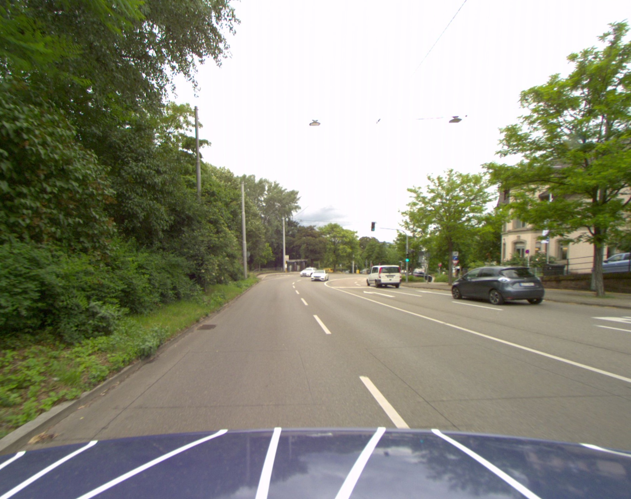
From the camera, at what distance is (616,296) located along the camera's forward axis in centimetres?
1516

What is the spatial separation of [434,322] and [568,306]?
23.4 ft

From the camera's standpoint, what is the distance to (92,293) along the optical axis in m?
5.28

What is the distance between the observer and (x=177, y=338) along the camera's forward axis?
675 centimetres

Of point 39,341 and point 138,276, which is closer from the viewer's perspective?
point 39,341

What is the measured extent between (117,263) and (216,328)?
327cm

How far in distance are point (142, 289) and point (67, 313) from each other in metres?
1.81

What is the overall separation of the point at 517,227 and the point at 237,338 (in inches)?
1551

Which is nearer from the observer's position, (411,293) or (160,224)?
(160,224)

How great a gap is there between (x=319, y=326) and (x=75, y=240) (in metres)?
6.46

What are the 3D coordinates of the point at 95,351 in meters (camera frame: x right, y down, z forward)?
(-3.67, 1.68, 4.58)

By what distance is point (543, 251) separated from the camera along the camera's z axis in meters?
35.6

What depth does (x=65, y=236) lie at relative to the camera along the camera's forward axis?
554 cm

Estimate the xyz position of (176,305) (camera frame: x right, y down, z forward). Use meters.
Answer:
(-4.78, 1.89, 9.81)

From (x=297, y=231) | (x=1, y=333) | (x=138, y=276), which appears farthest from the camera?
(x=297, y=231)

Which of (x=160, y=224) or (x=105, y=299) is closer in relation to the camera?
(x=105, y=299)

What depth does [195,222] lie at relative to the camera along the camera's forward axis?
1273cm

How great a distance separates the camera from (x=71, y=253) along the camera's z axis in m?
5.52

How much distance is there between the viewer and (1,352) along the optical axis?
3.59 metres

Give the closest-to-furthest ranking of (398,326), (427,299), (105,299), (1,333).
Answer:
1. (1,333)
2. (105,299)
3. (398,326)
4. (427,299)

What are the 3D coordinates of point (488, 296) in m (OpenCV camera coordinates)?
(6.86, 1.97, 13.28)

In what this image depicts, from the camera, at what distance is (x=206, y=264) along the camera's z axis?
12.7 metres

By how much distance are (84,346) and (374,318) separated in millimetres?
8304
